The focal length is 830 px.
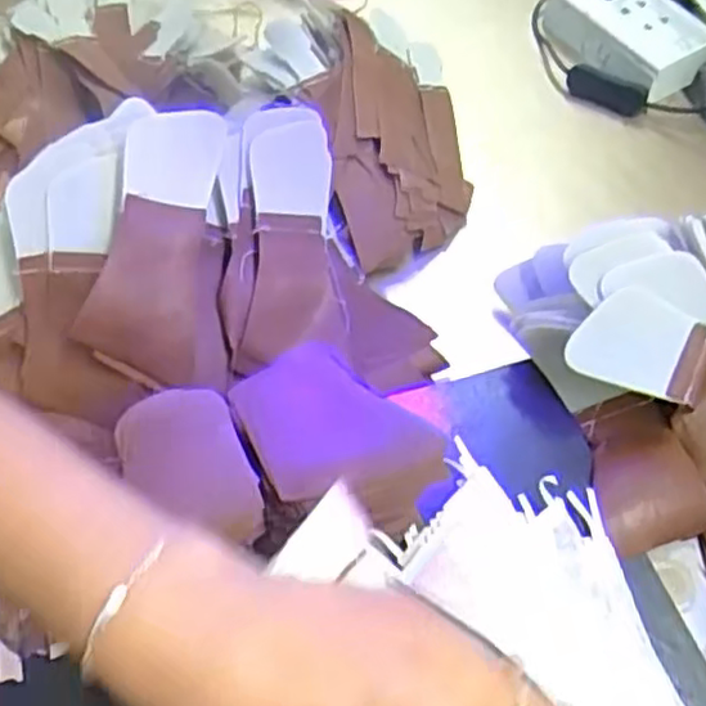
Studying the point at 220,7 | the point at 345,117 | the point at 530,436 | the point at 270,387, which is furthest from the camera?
the point at 220,7

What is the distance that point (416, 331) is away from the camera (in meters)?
0.470

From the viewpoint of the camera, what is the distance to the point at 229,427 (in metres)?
0.374

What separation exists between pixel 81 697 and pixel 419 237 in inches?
12.38

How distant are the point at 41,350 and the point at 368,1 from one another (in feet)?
1.329

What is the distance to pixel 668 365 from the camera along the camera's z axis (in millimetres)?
396

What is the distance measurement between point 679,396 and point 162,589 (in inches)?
10.52

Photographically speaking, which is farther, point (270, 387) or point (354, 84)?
point (354, 84)

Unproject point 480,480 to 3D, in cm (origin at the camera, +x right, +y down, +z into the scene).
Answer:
(6.2, 6.2, 39.9)

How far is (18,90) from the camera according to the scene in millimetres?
576

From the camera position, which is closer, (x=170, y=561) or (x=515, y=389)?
(x=170, y=561)

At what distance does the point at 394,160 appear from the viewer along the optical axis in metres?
0.519

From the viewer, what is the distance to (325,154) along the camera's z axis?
477 millimetres

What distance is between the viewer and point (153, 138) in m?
0.441

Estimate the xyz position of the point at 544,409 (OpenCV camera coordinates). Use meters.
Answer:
(0.104, 0.031, 0.443)

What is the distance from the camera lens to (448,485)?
0.395 meters

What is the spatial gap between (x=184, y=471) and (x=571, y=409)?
0.206m

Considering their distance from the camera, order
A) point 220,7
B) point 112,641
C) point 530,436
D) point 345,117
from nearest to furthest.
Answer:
1. point 112,641
2. point 530,436
3. point 345,117
4. point 220,7

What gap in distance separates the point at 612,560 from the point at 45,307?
0.315 meters

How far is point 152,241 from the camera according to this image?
43.4cm

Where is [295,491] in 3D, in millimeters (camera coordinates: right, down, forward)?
(-25, 60, 356)

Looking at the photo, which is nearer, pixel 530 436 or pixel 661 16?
pixel 530 436

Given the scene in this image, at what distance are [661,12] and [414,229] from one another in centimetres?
29.2
